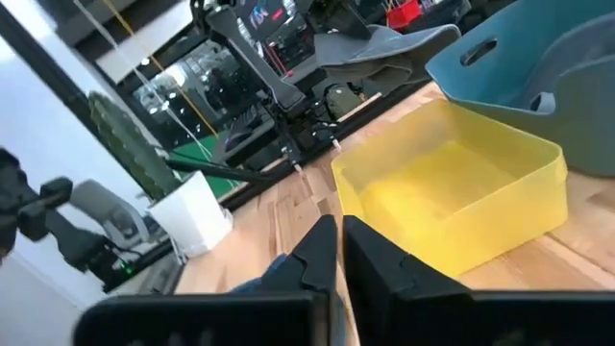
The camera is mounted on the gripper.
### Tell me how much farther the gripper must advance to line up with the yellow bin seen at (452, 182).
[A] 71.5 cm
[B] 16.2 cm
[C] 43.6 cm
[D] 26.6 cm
[D] 26.6 cm

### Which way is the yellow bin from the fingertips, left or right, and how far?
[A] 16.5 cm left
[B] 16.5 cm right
[B] 16.5 cm right

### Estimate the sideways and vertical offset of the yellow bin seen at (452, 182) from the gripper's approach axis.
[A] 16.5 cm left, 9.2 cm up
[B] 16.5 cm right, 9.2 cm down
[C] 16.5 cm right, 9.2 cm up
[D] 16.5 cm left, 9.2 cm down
[B] 16.5 cm right, 9.2 cm down

